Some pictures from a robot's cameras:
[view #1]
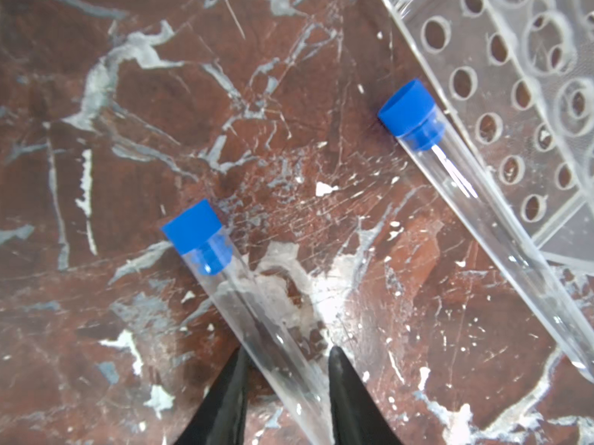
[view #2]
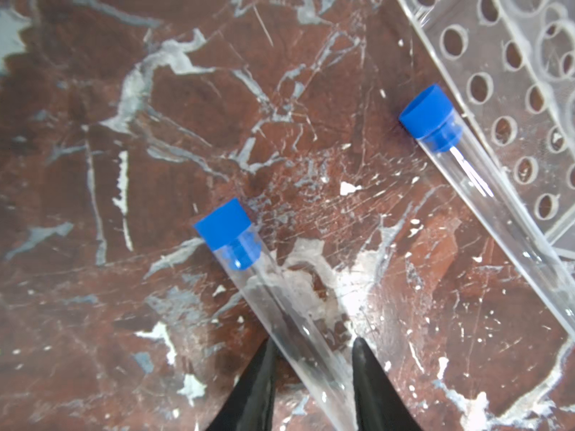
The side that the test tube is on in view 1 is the right.
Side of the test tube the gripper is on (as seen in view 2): left
